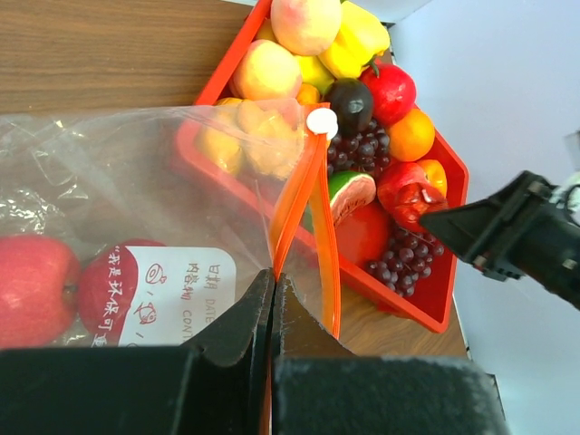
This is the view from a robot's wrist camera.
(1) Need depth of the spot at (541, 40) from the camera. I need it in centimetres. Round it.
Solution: Looks like 53 centimetres.
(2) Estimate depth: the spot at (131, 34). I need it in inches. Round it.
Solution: Depth: 14 inches.
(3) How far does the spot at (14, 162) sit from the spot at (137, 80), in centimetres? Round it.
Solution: Close to 14 centimetres.
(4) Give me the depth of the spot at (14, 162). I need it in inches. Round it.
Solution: Roughly 10 inches from the viewpoint.
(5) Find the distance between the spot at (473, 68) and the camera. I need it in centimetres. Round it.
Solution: Depth: 61 centimetres.
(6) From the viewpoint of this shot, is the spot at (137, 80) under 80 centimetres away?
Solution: yes
